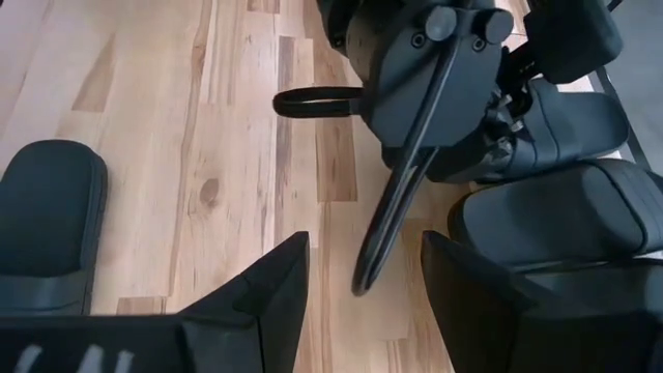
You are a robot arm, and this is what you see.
Estimate, in the real 3D scene, the distance from pixel (123, 146) to pixel (24, 241). (Unit: m) Return JSON.
Answer:
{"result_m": 0.12}
If I'm looking through this camera, how far away is pixel (487, 267)? (Unit: m) Return JSON.
Answer:
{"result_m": 0.08}
Checking: how far is pixel (24, 241) from my camera right now? (Unit: m) Return JSON.
Answer:
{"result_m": 0.26}
Depth reading at pixel (194, 268)? (Unit: m) Return JSON.
Answer:
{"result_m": 0.31}
